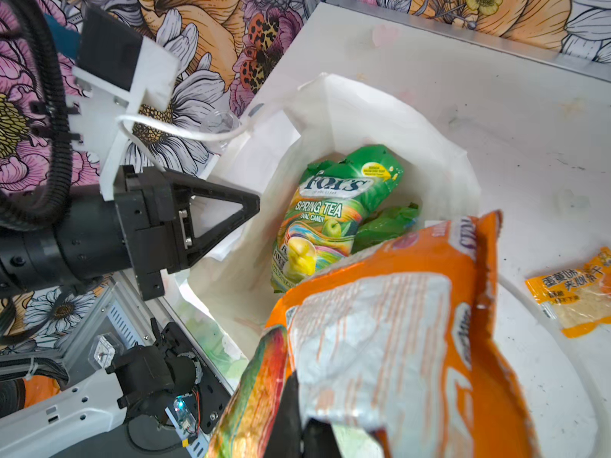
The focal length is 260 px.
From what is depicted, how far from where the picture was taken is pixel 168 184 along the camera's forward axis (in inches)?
5.85

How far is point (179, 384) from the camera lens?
15.10 inches

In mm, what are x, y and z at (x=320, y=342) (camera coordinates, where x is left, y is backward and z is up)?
(-5, -80, -34)

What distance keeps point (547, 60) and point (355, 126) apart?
428 mm

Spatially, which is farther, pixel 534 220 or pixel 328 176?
pixel 534 220

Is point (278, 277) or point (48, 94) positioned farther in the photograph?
point (278, 277)

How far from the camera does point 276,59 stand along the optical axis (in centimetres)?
65.6

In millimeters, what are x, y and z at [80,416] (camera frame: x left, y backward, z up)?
(267, -287, -208)

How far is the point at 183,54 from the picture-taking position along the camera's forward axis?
0.495 m

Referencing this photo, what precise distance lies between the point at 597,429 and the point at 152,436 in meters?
0.658

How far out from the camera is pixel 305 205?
0.229 metres

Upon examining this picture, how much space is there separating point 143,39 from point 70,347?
2.418 ft

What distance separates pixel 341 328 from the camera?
8.1 cm

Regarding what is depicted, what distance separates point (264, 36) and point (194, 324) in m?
0.607

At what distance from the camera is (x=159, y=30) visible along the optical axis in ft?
1.474

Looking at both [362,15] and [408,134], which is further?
[362,15]

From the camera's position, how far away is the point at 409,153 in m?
0.215
